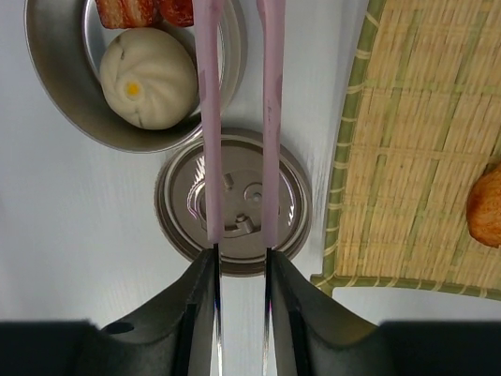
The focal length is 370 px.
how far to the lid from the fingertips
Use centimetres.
14.0 cm

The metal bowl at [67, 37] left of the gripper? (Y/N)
Y

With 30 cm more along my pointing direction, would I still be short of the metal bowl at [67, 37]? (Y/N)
N

